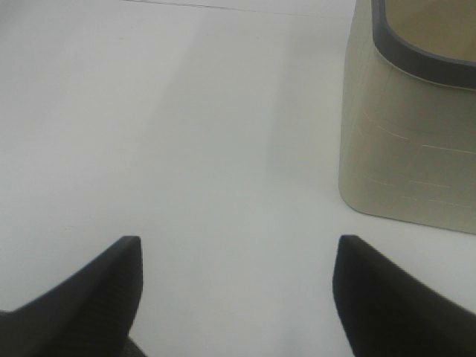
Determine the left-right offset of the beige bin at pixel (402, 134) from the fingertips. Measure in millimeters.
138 millimeters right, approximately.

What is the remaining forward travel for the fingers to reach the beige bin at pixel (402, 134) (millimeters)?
191 millimeters along the approach axis.

